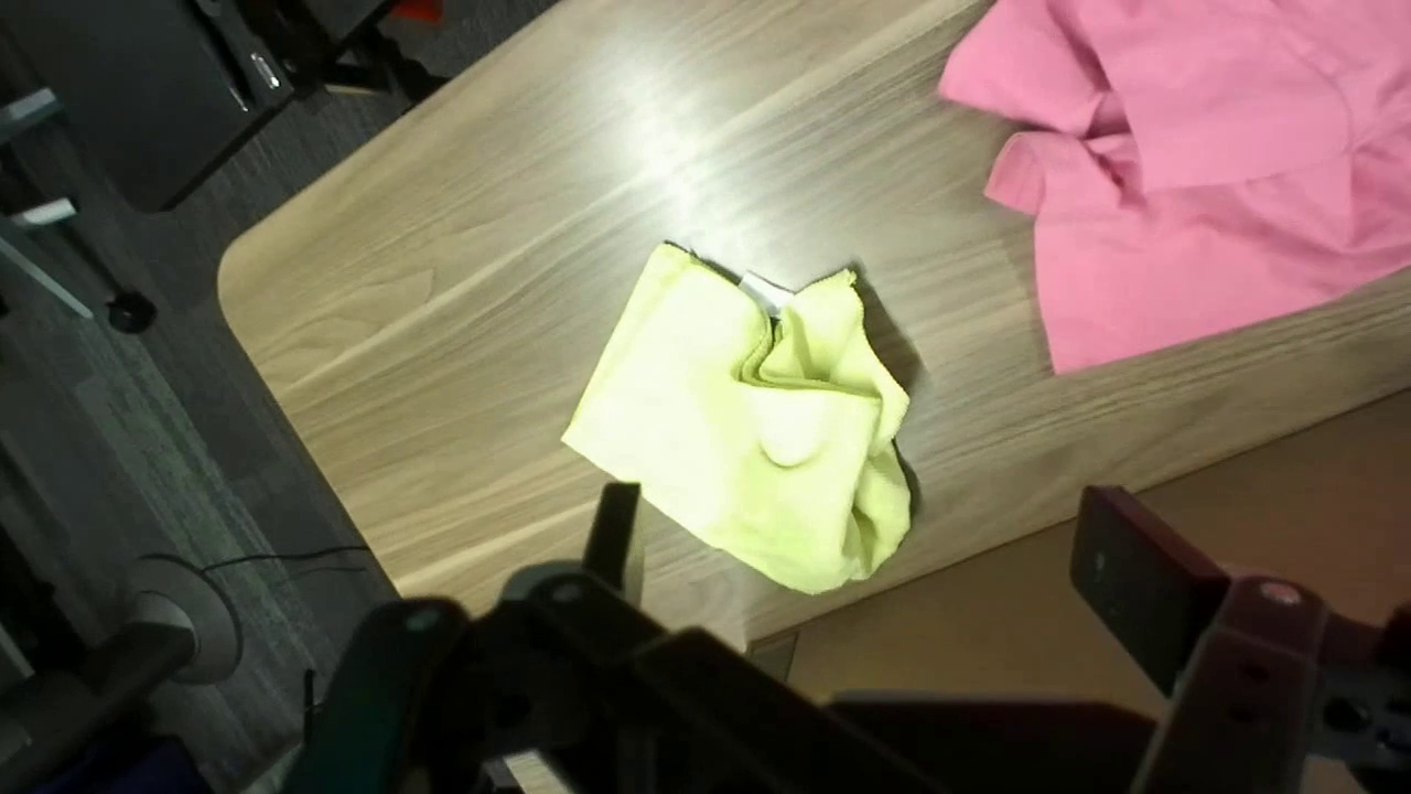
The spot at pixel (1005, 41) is 2 centimetres above the work surface.
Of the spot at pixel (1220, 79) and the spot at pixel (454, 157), the spot at pixel (1220, 79) is higher.
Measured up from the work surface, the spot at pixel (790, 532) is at 5 centimetres.
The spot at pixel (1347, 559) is 13 centimetres above the work surface.
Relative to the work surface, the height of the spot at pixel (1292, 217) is 2 centimetres.
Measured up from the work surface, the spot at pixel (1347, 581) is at 14 centimetres.
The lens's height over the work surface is 48 centimetres.
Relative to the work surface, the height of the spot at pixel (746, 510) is 2 centimetres.
